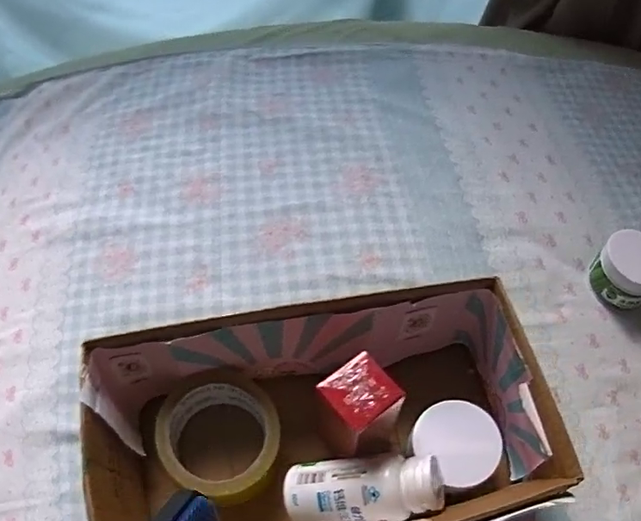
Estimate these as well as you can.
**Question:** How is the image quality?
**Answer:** The image is a little soft and grainy, with dim, cool light, but the main objects are still recognisable.

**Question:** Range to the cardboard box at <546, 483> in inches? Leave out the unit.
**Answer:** 12.2

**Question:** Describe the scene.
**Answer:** An open cardboard box sits on a pale cloth with gingham and floral patterns. Inside it are a roll of tape, a red box, a white bottle, a round white-topped container and a dark blue item partly cut off by the frame. A green jar with a white lid stands outside the box on the right.

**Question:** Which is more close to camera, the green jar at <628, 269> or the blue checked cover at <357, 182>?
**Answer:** green jar

